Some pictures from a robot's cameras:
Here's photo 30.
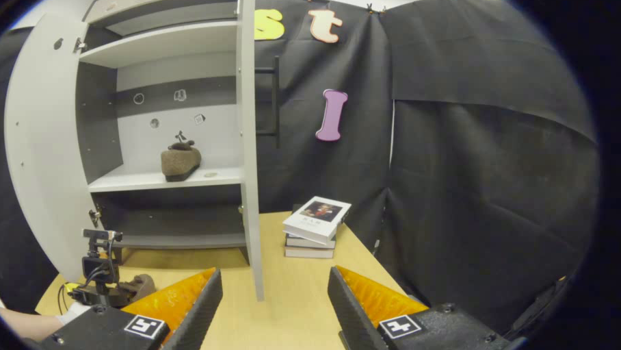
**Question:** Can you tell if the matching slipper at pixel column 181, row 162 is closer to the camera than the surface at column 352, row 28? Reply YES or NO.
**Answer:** YES

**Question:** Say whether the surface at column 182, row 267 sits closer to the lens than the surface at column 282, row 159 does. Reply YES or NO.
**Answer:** YES

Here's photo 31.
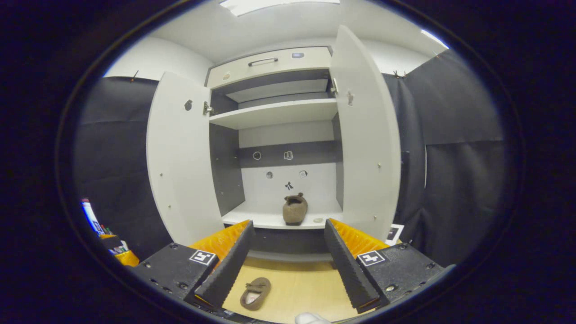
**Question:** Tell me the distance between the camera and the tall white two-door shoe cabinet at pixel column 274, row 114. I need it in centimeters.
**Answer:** 52.2

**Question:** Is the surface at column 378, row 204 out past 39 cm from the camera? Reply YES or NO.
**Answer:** NO

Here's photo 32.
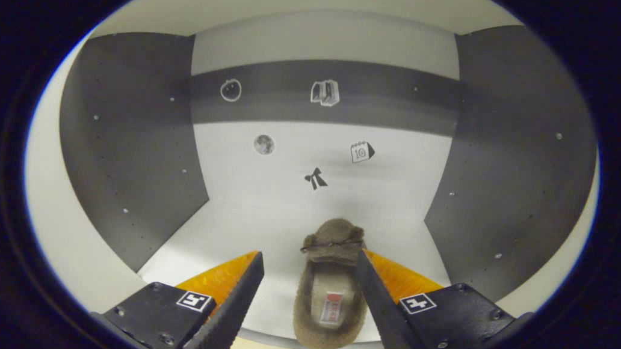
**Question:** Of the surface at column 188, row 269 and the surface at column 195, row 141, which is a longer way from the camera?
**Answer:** surface at column 195, row 141

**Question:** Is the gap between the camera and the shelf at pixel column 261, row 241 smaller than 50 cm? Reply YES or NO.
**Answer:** YES

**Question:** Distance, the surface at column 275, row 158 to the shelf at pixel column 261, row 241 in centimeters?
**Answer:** 17.4

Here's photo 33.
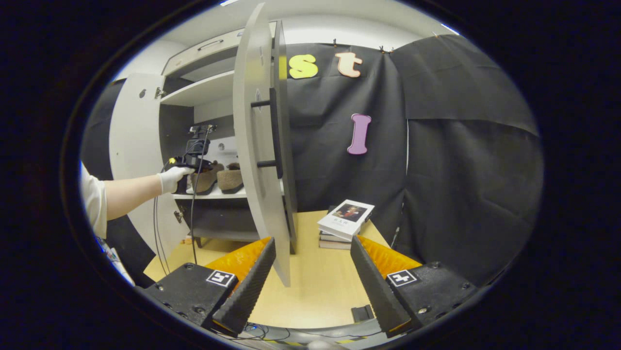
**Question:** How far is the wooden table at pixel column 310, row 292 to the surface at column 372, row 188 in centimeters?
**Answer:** 84.8

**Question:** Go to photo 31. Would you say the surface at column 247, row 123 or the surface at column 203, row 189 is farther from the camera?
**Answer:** surface at column 247, row 123

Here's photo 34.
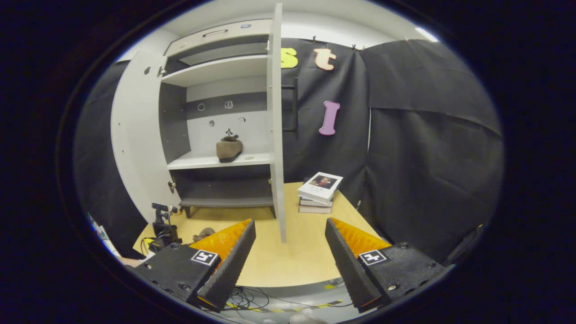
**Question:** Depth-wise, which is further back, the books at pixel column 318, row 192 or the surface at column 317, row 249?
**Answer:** books at pixel column 318, row 192

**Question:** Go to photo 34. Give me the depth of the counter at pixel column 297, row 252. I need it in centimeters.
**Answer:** 44.3

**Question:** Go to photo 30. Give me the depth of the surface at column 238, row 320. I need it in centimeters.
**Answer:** 39.5

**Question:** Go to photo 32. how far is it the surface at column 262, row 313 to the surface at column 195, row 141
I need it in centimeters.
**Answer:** 37.2

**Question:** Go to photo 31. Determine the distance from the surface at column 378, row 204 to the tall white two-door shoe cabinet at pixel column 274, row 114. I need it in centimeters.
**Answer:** 48.3

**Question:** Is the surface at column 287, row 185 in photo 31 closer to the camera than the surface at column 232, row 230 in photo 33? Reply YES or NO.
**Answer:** NO

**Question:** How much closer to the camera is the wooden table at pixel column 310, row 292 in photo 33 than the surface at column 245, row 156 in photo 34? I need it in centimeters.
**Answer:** 20.9

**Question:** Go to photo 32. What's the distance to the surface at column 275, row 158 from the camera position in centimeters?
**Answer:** 35.4

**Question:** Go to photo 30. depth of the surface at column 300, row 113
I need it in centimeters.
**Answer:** 103.1

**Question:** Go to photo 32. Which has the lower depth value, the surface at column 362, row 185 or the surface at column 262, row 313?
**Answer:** surface at column 262, row 313

